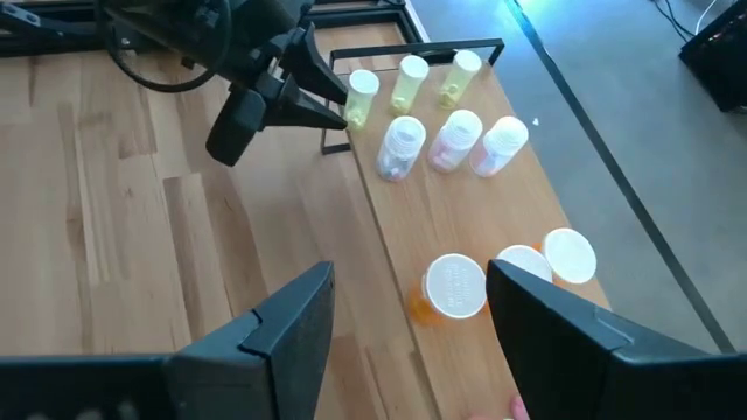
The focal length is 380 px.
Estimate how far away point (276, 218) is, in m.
0.478
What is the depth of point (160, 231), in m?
0.442
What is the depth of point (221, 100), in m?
0.528
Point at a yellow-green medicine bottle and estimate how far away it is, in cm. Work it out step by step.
Pixel: (468, 63)
Edges: (444, 108), (472, 52)
Apparent size = √((472 - 444)² + (108 - 52)²) = 63 px
Real size ≈ 6.4 cm
Distance from the camera = focal length · real size / apparent size = 380 · 6.4 / 63 = 38.6 cm
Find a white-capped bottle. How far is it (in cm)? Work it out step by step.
Pixel: (502, 144)
Edges: (475, 171), (521, 121)
Apparent size = √((521 - 475)² + (171 - 121)²) = 68 px
Real size ≈ 6.5 cm
Distance from the camera = focal length · real size / apparent size = 380 · 6.5 / 68 = 36.3 cm
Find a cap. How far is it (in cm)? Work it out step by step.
Pixel: (455, 275)
Edges: (455, 254), (455, 317)
Apparent size = 317 - 254 = 63 px
Real size ≈ 4.3 cm
Distance from the camera = focal length · real size / apparent size = 380 · 4.3 / 63 = 25.9 cm
